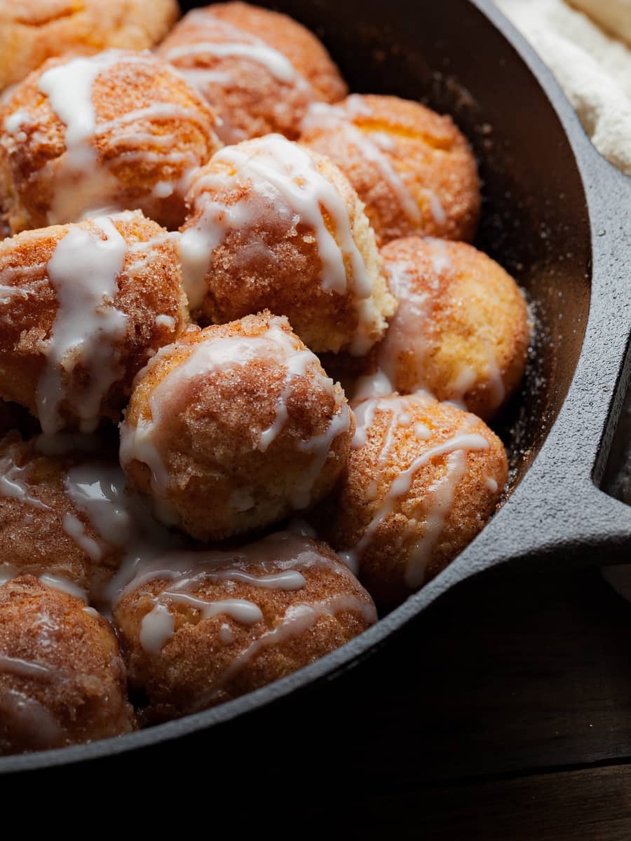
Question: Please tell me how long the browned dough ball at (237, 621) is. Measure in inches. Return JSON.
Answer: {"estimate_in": 2.0}

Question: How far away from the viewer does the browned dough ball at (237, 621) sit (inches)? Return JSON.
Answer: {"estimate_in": 10.8}

